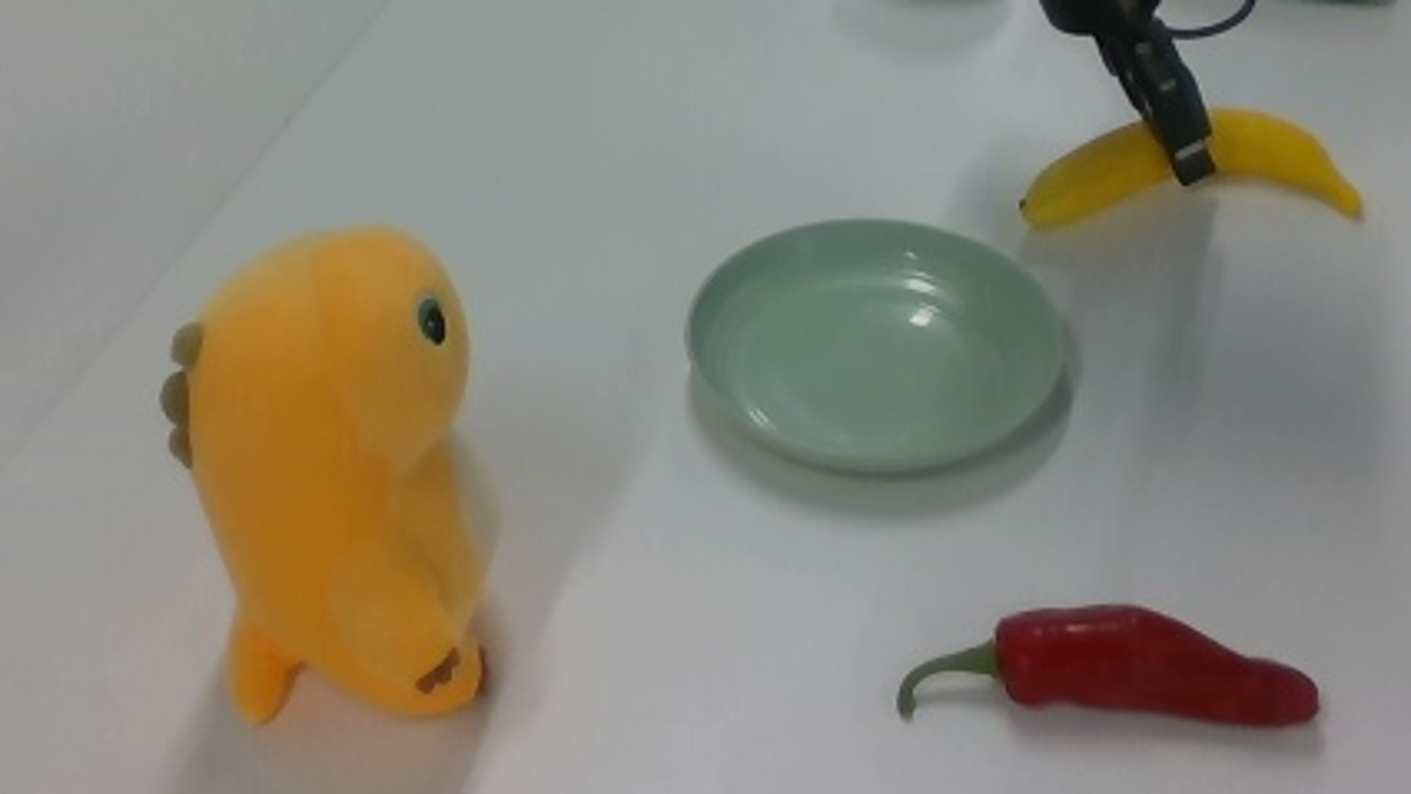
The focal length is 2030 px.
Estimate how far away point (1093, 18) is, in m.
1.105
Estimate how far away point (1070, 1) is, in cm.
110.4
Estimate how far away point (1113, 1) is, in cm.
109.6
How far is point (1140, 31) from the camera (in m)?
1.107
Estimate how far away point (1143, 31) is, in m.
1.108
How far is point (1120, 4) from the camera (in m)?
1.098
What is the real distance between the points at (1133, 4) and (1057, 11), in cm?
4.2
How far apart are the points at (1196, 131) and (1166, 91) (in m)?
0.047
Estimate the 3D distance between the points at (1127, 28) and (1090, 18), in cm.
2.1
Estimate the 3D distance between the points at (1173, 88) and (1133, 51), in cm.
3.2
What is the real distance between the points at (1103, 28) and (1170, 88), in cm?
4.8
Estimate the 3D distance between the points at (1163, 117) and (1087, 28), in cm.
6.4
